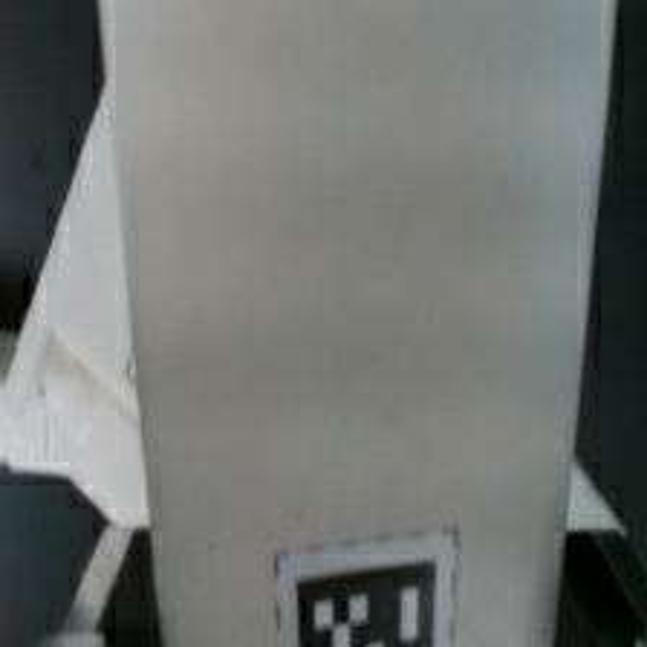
Depth-wise, of the surface at column 27, row 613 and the surface at column 33, row 235, the nearer is the surface at column 33, row 235.
Measured from the camera, the surface at column 12, row 498 is twenty-three centimetres away.
The distance between the lens and the surface at column 67, row 564 is twenty-four centimetres.
